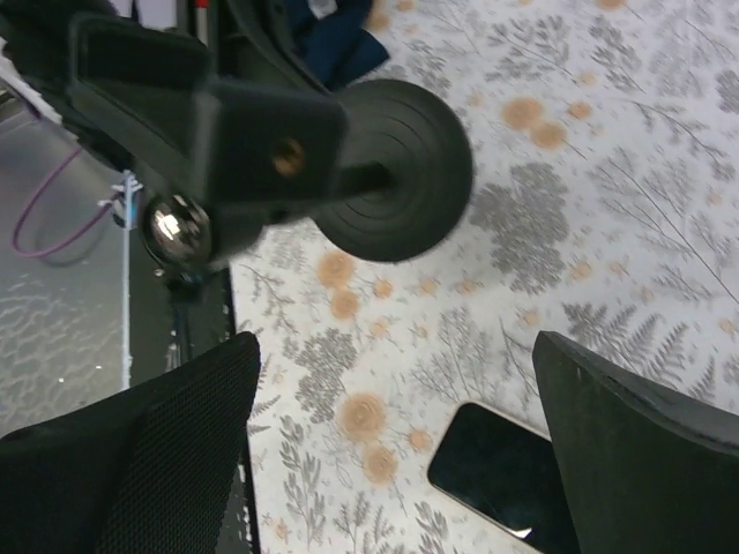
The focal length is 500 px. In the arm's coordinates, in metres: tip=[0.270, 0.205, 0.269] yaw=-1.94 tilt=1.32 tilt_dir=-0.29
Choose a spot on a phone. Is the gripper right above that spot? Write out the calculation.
Phone: pixel (492, 470)
Where the gripper would land: (505, 444)
Gap right in the image ≈ -0.011 m
Gap up in the image ≈ -0.017 m
Image right, in the arm's axes = (cos(yaw), sin(yaw)) = (cos(-1.94), sin(-1.94)) = (-0.361, -0.933)
Image up, in the arm's axes = (-sin(yaw), cos(yaw)) = (0.933, -0.361)
Move = gap right · image right + gap up · image up = -0.011 · (-0.361, -0.933) + (-0.017) · (0.933, -0.361) = (-0.012, 0.016) m
Goal = tip + move = (0.270, 0.205) + (-0.012, 0.016) = (0.258, 0.221) m
Length of the move = √((-0.012)² + 0.016²) = 0.02000 m
Lined up (within 0.02 m)? 0.02000 ≥ 0.02, so no
